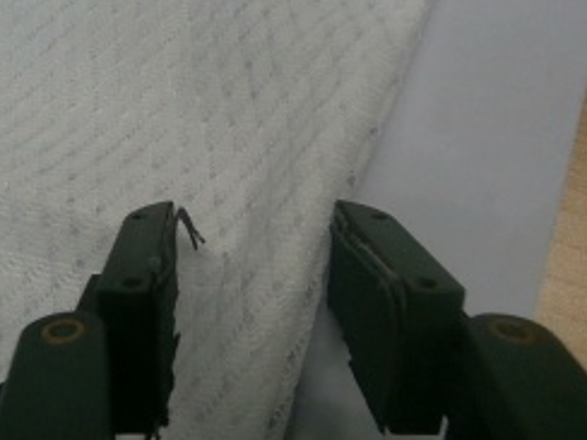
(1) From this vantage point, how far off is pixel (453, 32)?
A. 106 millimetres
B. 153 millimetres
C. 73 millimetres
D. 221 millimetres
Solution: B
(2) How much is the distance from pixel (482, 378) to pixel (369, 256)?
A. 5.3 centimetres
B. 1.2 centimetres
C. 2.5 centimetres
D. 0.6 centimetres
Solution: C
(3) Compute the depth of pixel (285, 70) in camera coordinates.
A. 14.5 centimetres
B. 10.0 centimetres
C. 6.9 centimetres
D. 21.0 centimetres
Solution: A
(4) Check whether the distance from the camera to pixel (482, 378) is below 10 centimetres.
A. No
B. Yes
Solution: B
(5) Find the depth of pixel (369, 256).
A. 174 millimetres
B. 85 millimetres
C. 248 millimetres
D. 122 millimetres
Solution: B
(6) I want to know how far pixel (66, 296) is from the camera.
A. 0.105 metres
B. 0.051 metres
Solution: A
